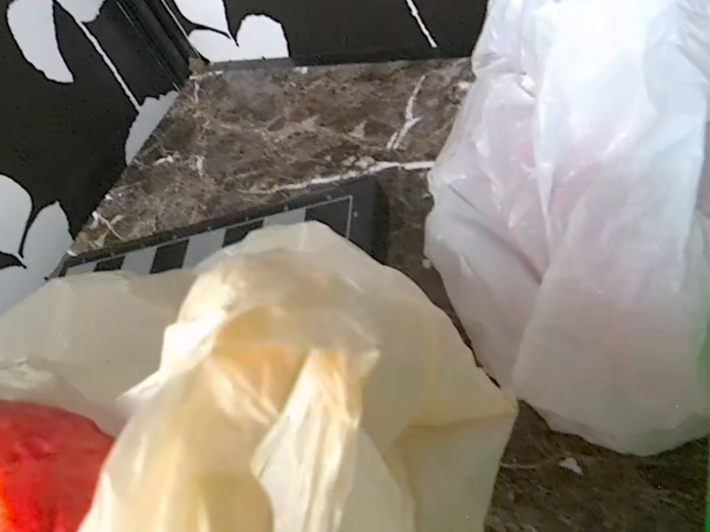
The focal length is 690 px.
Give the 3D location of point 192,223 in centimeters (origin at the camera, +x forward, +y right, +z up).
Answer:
(55.3, -13.6, 3.2)

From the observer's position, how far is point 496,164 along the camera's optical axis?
35.1 cm

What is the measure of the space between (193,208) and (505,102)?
30.5 cm

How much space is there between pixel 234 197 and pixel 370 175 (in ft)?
0.391

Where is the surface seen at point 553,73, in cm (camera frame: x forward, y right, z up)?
(30.7, 7.7, 7.5)

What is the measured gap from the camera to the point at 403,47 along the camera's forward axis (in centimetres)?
59.9

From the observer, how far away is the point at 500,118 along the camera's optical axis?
0.343 m

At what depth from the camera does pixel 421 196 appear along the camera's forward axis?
0.470 m

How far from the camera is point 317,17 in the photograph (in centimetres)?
61.8

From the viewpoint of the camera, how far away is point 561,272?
0.291 m

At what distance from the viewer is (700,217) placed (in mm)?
269

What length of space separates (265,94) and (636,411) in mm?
423

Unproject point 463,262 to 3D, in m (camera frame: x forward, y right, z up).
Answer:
(0.350, 0.047, 0.003)

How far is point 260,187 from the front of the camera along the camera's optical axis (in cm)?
54.4

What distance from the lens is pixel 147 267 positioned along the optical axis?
0.493 metres

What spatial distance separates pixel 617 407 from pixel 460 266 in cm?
9.1

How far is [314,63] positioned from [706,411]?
45.2 centimetres
